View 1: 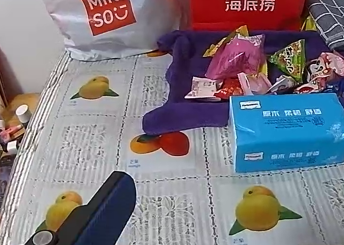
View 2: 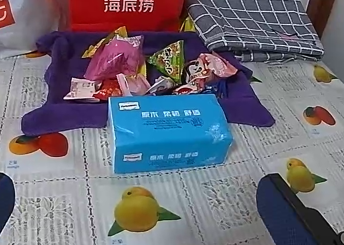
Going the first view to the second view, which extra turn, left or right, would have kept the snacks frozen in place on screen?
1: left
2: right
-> 1
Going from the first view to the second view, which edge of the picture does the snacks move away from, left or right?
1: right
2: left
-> 1
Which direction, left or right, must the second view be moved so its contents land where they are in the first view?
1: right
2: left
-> 1
